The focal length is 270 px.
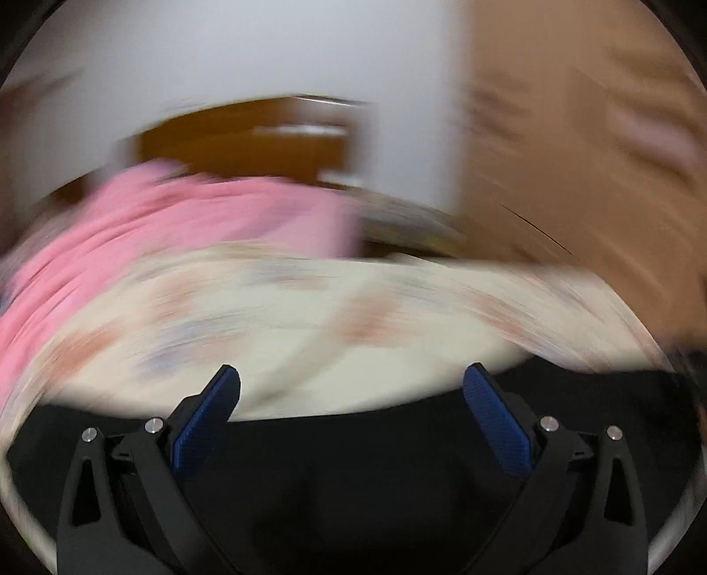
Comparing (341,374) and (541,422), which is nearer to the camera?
(541,422)

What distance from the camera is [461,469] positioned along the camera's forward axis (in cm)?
16.0

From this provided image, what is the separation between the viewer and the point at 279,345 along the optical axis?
0.916 feet

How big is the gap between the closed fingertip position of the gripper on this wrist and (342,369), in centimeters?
13.4

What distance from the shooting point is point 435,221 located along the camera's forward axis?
4.544ft

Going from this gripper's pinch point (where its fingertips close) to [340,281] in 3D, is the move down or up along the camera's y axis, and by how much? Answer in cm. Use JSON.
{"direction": "up", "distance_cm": 5.0}

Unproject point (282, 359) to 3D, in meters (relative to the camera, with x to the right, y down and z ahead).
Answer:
(-0.070, 0.068, 0.263)

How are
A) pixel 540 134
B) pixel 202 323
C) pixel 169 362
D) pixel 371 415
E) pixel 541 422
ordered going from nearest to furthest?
pixel 541 422
pixel 371 415
pixel 169 362
pixel 202 323
pixel 540 134

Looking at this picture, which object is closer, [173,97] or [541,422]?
[541,422]

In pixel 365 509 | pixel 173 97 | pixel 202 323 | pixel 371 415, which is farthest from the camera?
pixel 173 97

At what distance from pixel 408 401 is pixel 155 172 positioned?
1.594 meters

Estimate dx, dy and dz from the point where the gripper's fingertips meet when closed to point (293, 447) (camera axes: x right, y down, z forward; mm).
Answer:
(-44, 82, 48)

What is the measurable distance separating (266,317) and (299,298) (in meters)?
0.052

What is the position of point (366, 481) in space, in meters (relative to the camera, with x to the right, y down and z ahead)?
(0.010, 0.133, 0.158)

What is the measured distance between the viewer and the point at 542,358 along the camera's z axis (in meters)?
0.254

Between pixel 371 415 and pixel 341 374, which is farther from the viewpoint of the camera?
pixel 341 374

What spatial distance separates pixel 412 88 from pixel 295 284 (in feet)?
5.330

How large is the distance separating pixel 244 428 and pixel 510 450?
193 mm

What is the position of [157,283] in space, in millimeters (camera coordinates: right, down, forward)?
(-327, -14, 376)

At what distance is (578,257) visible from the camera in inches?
21.95

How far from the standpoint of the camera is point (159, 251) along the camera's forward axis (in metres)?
0.436

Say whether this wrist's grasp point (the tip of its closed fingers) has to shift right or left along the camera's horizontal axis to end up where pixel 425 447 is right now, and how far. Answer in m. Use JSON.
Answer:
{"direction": "right", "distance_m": 0.056}

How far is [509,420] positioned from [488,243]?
46.77 inches

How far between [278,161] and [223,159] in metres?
0.360

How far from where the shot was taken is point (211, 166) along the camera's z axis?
55.12 inches

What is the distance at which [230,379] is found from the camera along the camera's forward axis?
0.097 metres

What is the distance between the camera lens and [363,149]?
5.105 ft
